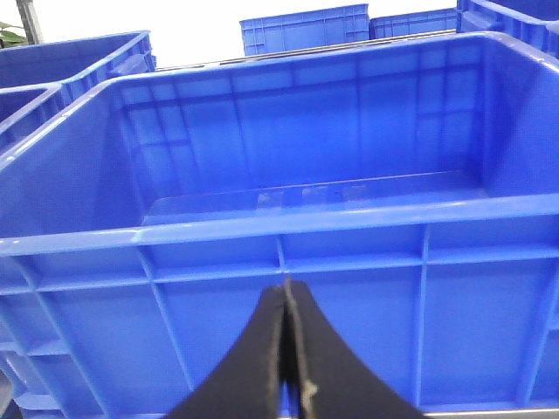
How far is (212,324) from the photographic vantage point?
23.2 cm

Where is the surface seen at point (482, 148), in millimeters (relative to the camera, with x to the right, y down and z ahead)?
(215, -56, 464)

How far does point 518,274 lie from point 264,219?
0.126m

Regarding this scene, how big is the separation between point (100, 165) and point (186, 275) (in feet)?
0.872

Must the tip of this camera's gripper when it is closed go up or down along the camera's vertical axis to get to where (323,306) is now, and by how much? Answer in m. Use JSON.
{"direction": "down", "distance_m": 0.024}

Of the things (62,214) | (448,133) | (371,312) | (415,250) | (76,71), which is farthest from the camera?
(76,71)

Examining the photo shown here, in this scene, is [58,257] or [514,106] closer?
[58,257]

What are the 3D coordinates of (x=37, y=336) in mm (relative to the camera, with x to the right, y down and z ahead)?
(-139, 77, 245)

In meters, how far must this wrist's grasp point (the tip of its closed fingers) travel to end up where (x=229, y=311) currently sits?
0.116

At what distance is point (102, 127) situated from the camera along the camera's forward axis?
44.3 centimetres

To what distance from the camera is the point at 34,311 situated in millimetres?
234

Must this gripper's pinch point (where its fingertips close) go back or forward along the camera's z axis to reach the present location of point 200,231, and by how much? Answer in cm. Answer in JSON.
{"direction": "forward", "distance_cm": 8.0}

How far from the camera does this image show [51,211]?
34.9 centimetres

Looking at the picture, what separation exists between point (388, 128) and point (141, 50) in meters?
0.439

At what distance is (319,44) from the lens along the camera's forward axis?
132.1 cm

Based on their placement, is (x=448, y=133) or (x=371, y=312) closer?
(x=371, y=312)

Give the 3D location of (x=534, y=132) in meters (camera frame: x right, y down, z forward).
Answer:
(0.207, -0.056, 0.355)

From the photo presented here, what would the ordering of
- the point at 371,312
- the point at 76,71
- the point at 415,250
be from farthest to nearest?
the point at 76,71
the point at 371,312
the point at 415,250

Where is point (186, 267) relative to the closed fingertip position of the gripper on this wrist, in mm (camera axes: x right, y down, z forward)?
(-49, 1, 96)

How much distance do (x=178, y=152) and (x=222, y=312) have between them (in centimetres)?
32.1

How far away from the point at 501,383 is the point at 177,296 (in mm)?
191

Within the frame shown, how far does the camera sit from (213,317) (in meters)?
0.229

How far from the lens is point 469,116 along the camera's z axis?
472 millimetres

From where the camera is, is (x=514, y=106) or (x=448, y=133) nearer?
(x=514, y=106)

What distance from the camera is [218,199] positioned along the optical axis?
0.526 metres

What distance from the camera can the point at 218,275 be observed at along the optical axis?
0.209m

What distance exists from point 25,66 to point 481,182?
78.1cm
